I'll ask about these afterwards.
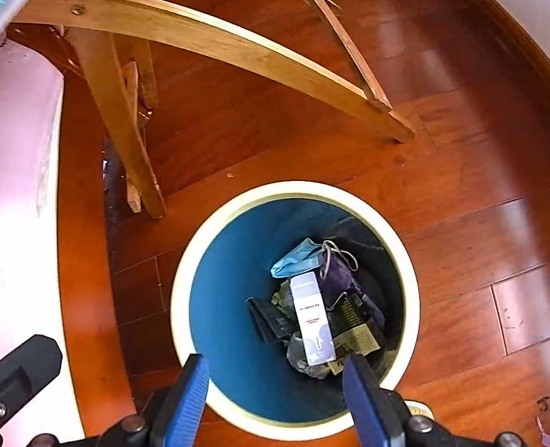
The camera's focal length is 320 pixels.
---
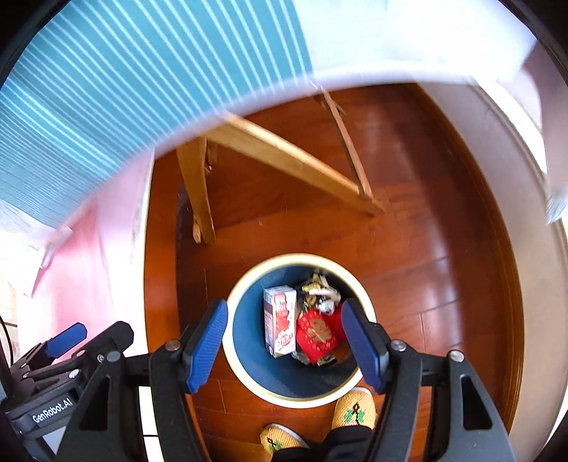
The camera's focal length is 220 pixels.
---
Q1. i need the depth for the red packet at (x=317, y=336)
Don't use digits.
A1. thirty-nine centimetres

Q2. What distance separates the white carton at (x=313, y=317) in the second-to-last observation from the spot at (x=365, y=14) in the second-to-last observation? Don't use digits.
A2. seventy centimetres

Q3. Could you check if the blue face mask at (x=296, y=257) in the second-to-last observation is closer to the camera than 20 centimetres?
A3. no

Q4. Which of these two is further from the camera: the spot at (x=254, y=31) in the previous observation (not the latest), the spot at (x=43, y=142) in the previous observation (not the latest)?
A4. the spot at (x=254, y=31) in the previous observation (not the latest)

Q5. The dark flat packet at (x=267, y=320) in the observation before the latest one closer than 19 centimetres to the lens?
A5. no

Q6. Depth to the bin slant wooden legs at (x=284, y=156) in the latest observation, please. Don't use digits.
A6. thirty centimetres

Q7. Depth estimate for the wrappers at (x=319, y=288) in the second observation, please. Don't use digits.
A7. thirty-eight centimetres

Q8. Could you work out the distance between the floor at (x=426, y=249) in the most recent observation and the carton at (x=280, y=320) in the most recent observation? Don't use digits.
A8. forty-three centimetres

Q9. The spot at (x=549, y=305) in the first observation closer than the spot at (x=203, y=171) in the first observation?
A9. yes

